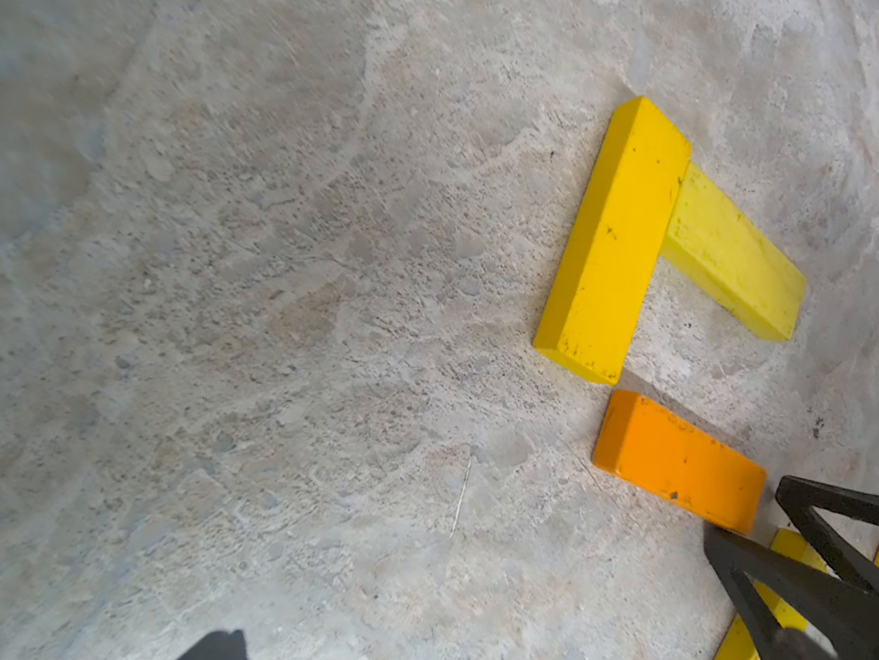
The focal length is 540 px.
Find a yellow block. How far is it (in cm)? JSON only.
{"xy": [643, 159], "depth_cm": 18.3}
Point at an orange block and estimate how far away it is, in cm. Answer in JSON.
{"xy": [654, 451], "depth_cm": 19.0}
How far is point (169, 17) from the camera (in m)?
0.12
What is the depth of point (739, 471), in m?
0.22
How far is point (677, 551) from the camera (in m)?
0.22
